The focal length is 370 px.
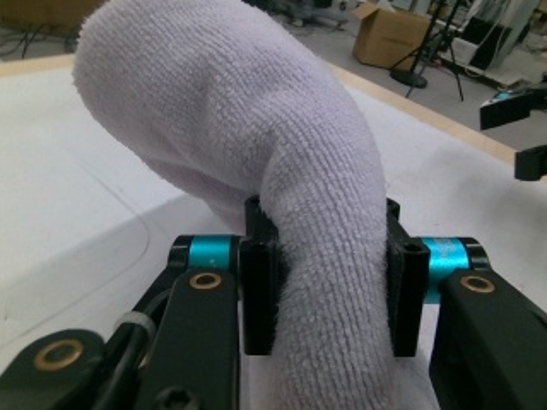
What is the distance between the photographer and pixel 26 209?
206 millimetres

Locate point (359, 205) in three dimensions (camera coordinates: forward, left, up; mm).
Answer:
(81, -19, 0)

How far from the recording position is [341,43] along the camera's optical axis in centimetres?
297.4

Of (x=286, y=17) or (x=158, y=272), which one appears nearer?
(x=158, y=272)

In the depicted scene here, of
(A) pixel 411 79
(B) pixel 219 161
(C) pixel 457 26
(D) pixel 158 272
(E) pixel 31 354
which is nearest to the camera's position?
(E) pixel 31 354

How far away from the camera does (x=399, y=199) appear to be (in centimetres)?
28.8

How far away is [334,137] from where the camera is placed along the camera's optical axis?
85 millimetres

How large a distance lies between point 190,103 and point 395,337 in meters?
0.073

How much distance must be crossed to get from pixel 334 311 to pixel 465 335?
0.024 metres

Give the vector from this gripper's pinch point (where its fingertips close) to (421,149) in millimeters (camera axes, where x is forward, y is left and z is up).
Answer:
(248, -133, 62)

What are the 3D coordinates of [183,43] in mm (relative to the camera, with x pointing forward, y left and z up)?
(94, 23, 41)

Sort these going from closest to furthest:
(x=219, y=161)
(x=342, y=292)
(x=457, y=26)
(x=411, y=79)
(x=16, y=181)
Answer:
(x=342, y=292), (x=219, y=161), (x=16, y=181), (x=411, y=79), (x=457, y=26)

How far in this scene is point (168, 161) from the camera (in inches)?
4.71

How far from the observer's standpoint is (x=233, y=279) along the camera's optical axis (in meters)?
0.072

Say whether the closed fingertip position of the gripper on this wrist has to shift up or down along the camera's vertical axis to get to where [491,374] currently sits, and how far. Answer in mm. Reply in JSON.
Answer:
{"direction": "down", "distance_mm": 17}

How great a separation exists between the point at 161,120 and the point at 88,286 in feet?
0.381

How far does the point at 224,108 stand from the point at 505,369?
7.6 cm

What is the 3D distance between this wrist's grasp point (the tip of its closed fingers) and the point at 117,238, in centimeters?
13.3

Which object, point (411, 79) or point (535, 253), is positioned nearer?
point (535, 253)

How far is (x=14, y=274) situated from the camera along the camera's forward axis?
17.5cm

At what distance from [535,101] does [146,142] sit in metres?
0.326

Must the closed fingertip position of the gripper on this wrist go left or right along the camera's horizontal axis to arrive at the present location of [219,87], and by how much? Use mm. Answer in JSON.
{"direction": "left", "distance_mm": 25}

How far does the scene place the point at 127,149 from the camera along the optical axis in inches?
10.47

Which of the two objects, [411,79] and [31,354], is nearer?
[31,354]

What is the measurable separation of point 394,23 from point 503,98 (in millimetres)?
2548

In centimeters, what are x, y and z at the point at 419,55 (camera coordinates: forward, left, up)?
(257.5, -102.9, 105.3)

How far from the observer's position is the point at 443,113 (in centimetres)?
220.8
